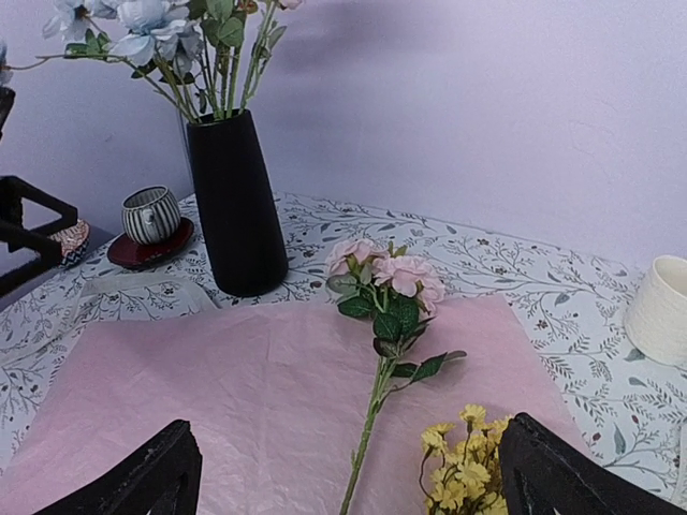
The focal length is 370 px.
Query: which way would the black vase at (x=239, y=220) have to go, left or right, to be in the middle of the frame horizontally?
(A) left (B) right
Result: (B) right
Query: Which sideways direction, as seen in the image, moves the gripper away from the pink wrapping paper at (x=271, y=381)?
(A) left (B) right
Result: (B) right
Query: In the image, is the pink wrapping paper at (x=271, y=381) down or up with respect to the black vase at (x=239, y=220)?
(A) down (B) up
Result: (A) down
